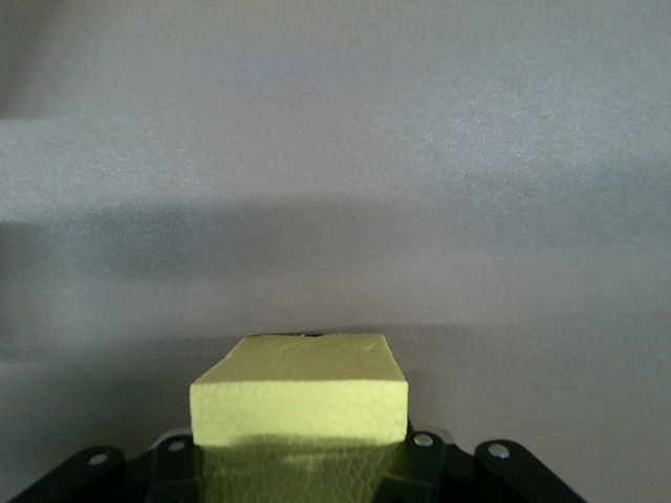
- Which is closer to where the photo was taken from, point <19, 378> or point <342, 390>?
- Point <342, 390> is the nearer one.
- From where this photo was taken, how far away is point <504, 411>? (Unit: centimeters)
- About 17.3 cm from the camera.
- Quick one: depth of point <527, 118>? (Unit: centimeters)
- It's about 15.4 cm away.
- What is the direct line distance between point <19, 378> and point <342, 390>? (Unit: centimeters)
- ~15.8 cm
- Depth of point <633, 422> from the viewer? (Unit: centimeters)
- Somewhere near 17.1 cm.
